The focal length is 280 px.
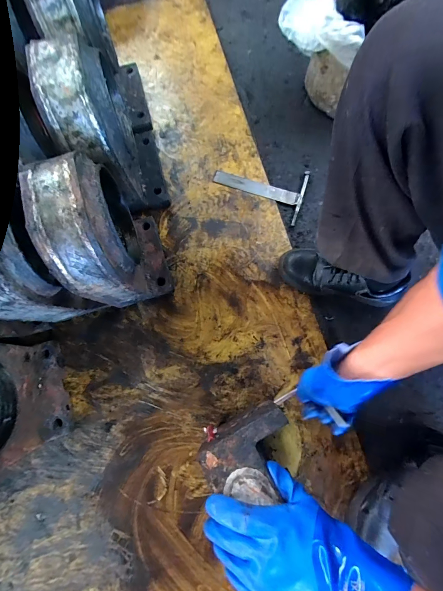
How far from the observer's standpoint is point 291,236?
0.70 m

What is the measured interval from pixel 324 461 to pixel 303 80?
0.97m

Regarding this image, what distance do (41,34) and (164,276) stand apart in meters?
0.50

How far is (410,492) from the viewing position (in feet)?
1.57

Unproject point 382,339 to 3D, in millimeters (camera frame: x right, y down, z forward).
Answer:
(214, 59, 374)

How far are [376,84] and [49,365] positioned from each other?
2.356 feet

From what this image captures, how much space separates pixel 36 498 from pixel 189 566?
1.123 ft

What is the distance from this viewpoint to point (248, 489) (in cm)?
39.2

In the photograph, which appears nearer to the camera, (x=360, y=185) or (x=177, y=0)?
(x=360, y=185)

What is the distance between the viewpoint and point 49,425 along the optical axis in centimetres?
59.3

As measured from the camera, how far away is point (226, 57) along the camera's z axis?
2.761 feet

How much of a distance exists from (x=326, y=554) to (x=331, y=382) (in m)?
0.20

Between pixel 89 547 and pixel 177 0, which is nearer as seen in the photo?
pixel 89 547

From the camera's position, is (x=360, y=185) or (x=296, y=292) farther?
(x=296, y=292)

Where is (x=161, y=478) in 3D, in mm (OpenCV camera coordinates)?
(-124, 382, 587)

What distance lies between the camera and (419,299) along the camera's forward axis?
32.8cm

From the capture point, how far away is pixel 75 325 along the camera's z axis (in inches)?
25.83

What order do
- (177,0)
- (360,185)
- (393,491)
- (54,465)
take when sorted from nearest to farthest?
(360,185) < (393,491) < (54,465) < (177,0)

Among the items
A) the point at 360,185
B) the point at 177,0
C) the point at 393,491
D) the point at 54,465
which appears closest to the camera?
the point at 360,185

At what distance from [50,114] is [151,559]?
82.4 centimetres

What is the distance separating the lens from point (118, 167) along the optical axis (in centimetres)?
53.5

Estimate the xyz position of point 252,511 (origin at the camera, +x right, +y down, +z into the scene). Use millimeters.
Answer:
(39, 278, 362)

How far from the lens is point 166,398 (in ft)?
2.02
